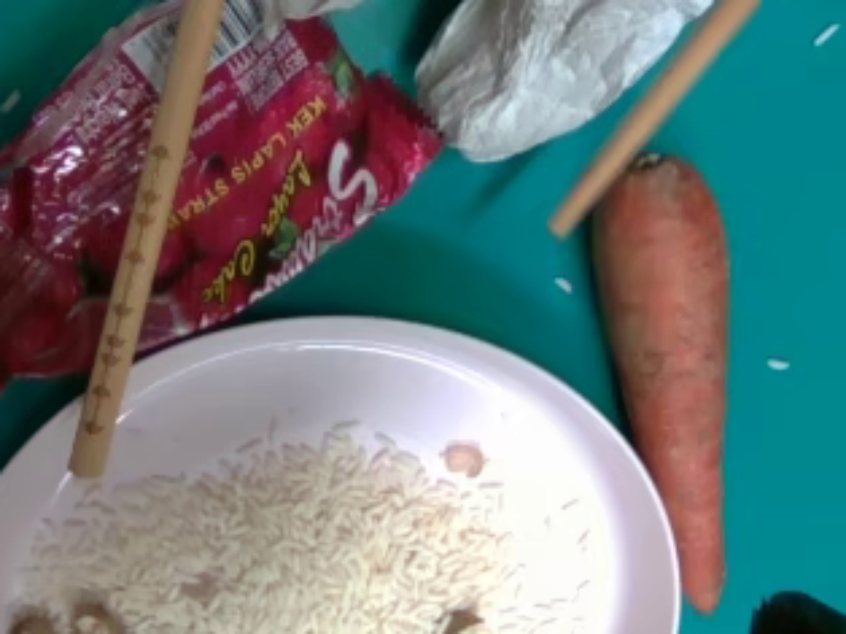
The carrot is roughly 24 mm across.
